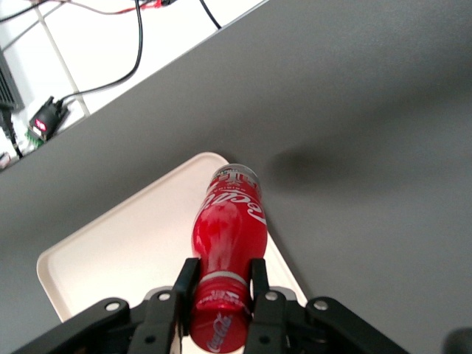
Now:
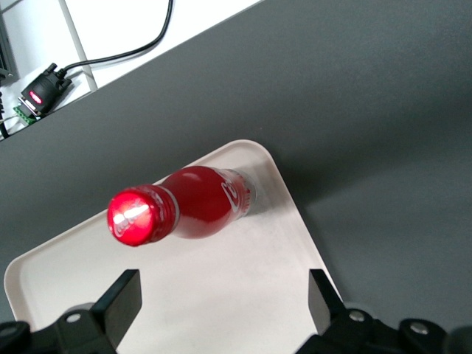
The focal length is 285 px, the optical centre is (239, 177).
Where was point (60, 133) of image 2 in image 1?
[64, 152]
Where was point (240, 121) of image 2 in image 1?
[205, 136]
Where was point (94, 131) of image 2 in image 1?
[91, 150]
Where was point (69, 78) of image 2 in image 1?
[66, 106]
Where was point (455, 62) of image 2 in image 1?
[370, 81]
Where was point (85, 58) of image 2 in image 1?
[77, 89]
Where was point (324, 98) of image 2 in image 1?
[270, 115]
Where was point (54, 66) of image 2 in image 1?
[52, 97]
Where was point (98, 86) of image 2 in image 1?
[91, 111]
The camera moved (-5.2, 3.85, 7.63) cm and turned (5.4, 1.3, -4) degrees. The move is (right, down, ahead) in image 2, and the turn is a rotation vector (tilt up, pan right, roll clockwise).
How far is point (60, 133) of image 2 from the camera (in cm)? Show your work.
Match in image 1: (64, 152)
Lens distortion: small
Without the rotation = (64, 152) rotated by (-5.4, -1.3, 4) degrees = (57, 166)
Shift in y = 166 - 133 = 33 px
Pixels from centre = 166 - 177 = -11 px
Depth = (focal length * move down - pixels from centre * move ahead) / shift = (285 * 3.85 - (-11) * 7.63) / 33 = (1097.25 - (-83.93)) / 33 = 1181.18 / 33 = 35.8 cm
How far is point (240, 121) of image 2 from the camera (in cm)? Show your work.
Match in image 1: (205, 136)
Lens distortion: small
Without the rotation = (205, 136) rotated by (-5.4, -1.3, 4) degrees = (201, 161)
Shift in y = 161 - 121 = 40 px
Pixels from centre = 161 - 177 = -16 px
Depth = (focal length * move down - pixels from centre * move ahead) / shift = (285 * 3.85 - (-16) * 7.63) / 40 = (1097.25 - (-122.08)) / 40 = 1219.33 / 40 = 30.5 cm
